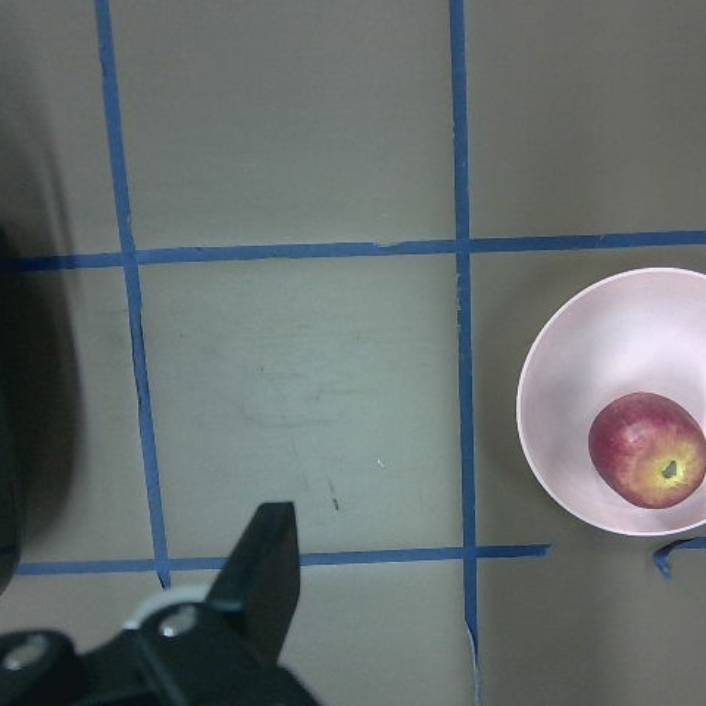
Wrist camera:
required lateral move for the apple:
right
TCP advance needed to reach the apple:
11.1 in
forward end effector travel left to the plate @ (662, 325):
13.9 in
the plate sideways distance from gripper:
5.3 in right
